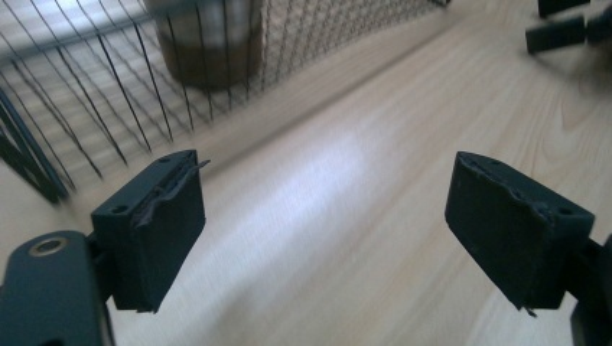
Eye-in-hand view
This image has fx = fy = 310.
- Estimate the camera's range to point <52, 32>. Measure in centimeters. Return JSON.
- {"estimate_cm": 22.0}
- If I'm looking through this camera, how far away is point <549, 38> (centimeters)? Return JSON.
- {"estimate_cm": 27.5}
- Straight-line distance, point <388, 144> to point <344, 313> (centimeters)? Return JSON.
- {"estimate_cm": 11.0}
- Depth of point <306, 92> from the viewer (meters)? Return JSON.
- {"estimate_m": 0.223}
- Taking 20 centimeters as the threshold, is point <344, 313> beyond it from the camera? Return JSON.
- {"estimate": false}
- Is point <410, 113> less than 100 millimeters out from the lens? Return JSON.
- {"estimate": false}
